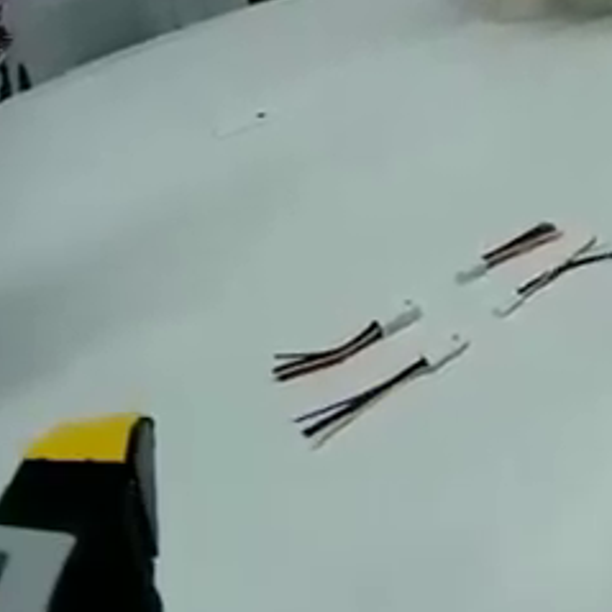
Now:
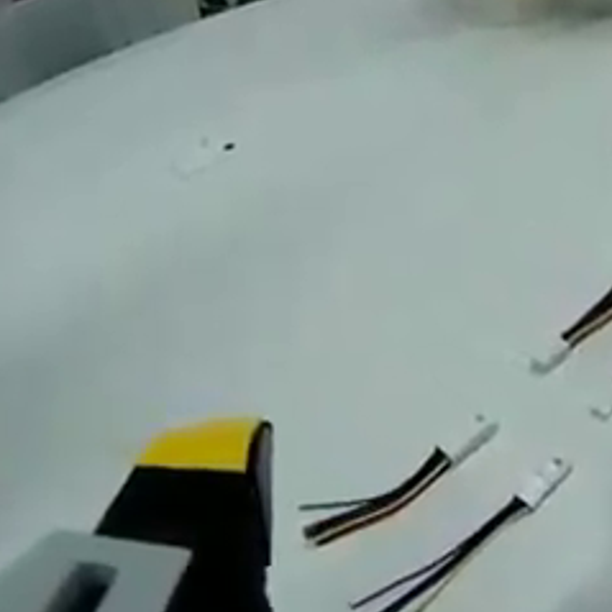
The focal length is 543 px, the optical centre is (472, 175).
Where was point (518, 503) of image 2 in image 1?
[423, 362]
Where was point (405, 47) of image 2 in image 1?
[420, 38]
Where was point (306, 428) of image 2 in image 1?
[288, 306]
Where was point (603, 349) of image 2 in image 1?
[515, 269]
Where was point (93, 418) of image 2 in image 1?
[135, 300]
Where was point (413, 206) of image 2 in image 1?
[398, 162]
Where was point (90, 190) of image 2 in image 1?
[144, 146]
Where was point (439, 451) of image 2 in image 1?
[375, 323]
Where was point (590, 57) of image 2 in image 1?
[578, 51]
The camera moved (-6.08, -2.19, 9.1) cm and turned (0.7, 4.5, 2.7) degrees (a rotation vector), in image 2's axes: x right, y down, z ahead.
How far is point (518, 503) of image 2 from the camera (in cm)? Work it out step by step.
Match in image 1: (423, 362)
Lens distortion: too large to triangulate
Depth by eye ~ 18.4 cm
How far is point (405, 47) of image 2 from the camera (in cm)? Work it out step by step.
Match in image 1: (420, 38)
Lens distortion: small
Without the rotation = (420, 38) rotated by (-0.7, -4.5, -2.7) degrees = (370, 47)
Parallax in x = 370 - 405 = -35 px
Pixels from centre = 370 - 472 = -102 px
Depth = (focal length * move right - pixels from centre * move ahead) / parallax = (543 * (-6.08) - (-102) * 9.1) / (-35) = (-3301.44 - (-928.2)) / (-35) = -2373.24 / (-35) = 67.8 cm
